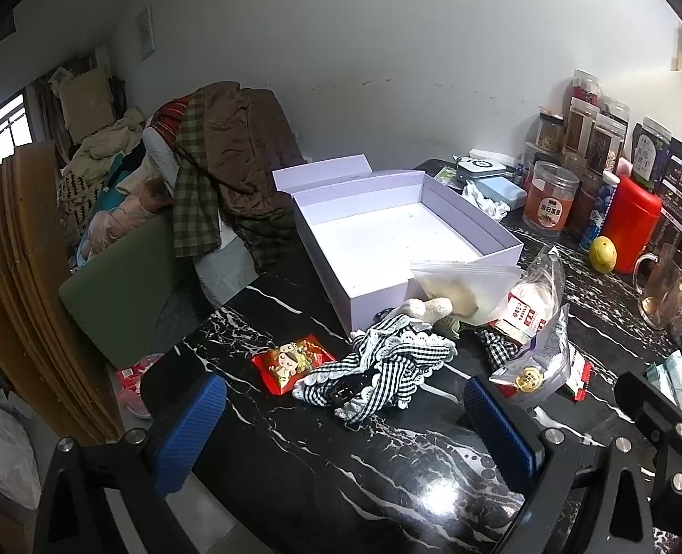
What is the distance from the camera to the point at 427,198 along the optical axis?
44.8 centimetres

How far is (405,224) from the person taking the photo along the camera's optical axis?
0.418 metres

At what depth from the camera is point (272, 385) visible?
0.693 feet

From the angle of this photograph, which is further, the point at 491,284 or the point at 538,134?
the point at 538,134

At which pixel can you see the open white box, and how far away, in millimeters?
(390, 236), 396 millimeters

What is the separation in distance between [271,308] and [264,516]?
0.706 ft

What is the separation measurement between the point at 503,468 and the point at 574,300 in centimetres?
34.4

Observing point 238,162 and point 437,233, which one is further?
point 238,162

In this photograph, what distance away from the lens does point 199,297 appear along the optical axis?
3.413 ft

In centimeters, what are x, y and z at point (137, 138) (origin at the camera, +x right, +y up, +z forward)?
(-133.7, 93.2, 139.2)

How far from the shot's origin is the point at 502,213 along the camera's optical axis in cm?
42.5

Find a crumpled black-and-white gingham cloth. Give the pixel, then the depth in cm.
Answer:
(381, 365), 19.7 cm

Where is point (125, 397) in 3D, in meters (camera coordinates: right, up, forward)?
(-0.666, -0.362, 0.647)

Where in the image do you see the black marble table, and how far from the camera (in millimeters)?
(325,480), 176 millimeters

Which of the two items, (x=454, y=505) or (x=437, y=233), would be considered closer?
(x=454, y=505)

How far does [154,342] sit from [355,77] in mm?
1120

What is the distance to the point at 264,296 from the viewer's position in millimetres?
328

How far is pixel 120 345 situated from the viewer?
0.799 meters

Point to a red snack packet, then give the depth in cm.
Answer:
[292, 361], 22.3 cm

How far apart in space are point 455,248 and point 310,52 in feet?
2.490

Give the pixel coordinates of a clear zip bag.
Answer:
[466, 290]

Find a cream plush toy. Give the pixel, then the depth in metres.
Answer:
[430, 309], 0.228 metres

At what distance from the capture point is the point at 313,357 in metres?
0.234
